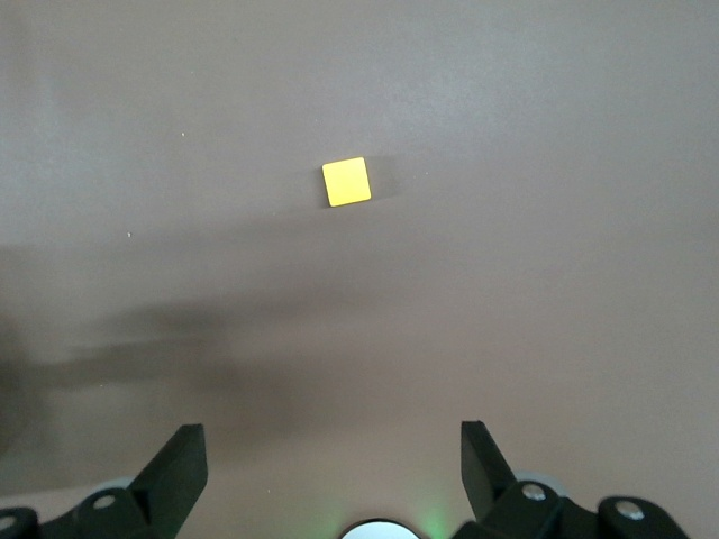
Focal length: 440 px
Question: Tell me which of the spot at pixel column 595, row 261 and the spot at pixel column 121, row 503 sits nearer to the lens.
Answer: The spot at pixel column 121, row 503

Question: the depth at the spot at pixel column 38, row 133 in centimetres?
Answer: Approx. 54.9 centimetres

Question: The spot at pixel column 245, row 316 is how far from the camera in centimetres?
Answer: Approx. 60.9 centimetres

